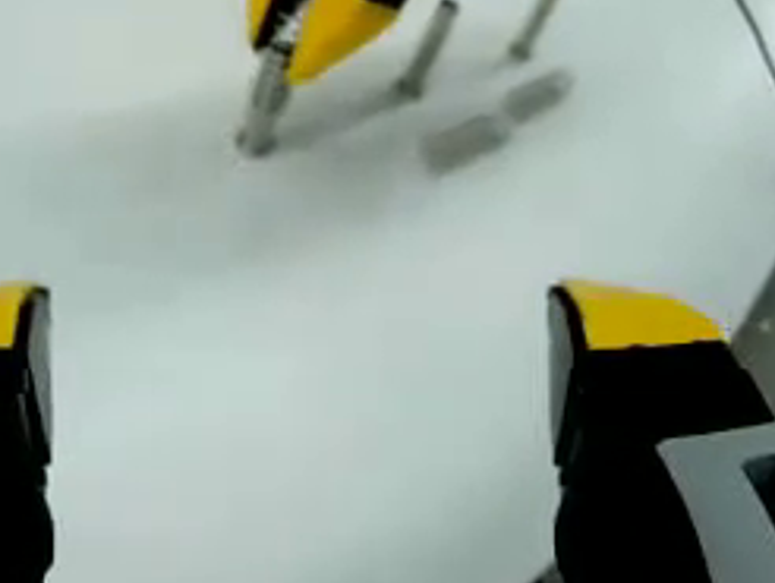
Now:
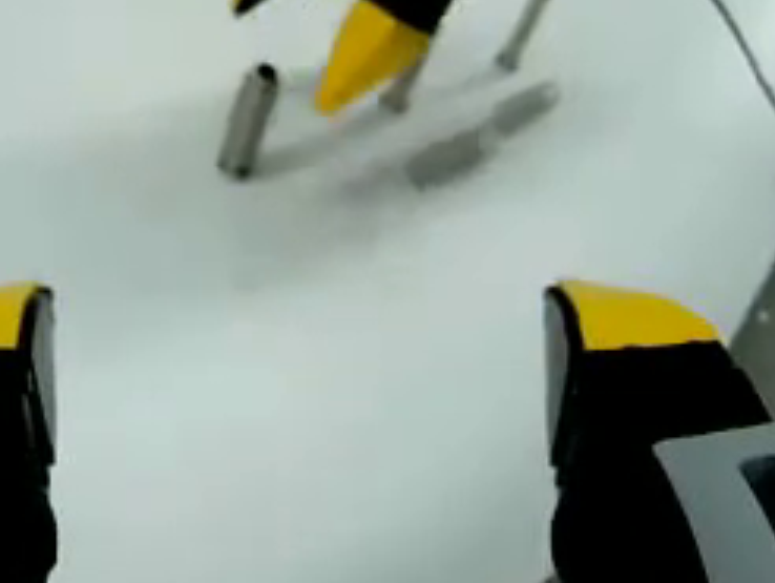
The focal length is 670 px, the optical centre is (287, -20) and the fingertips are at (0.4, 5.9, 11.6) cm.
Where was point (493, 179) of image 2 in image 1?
[505, 166]
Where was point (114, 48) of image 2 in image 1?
[126, 35]
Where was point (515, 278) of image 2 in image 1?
[519, 270]
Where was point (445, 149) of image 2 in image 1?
[458, 136]
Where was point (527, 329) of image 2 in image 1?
[530, 326]
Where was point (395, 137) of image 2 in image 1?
[408, 122]
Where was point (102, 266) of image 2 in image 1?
[104, 254]
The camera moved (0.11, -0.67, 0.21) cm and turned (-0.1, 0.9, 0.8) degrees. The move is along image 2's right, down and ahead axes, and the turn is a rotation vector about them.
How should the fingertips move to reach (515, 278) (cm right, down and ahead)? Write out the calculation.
In image 1: (519, 270)
Lens distortion: too large to triangulate
Depth ~ 26.6 cm
Right of the camera ~ 10.2 cm
Down from the camera ~ 13.3 cm
From the fingertips = (right, down, depth) - fingertips = (10.2, 13.3, 26.6) - (0.4, 5.9, 11.6) = (9.8, 7.4, 15.0) cm
Between the fingers? no
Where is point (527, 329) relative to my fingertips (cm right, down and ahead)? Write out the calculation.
In image 1: (530, 326)
Lens distortion: too large to triangulate
Depth ~ 24.3 cm
Right of the camera ~ 10.2 cm
Down from the camera ~ 14.8 cm
From the fingertips = (right, down, depth) - fingertips = (10.2, 14.8, 24.3) - (0.4, 5.9, 11.6) = (9.8, 8.9, 12.7) cm
Between the fingers? no
